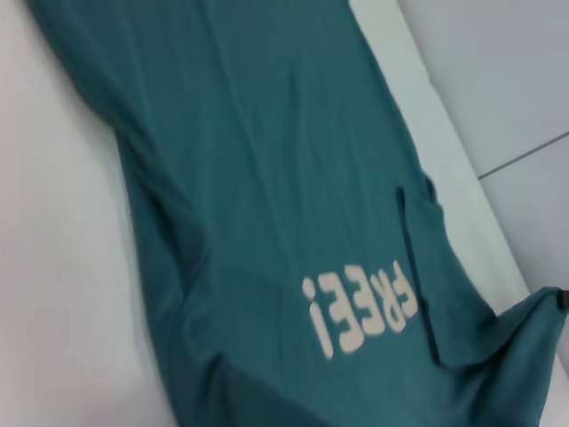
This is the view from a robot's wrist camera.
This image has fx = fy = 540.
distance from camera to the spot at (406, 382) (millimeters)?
401mm

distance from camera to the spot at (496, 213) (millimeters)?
884mm

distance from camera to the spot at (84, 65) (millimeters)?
270mm

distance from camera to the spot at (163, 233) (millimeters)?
270mm

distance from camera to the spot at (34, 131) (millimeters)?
238mm

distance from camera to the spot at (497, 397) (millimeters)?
478mm

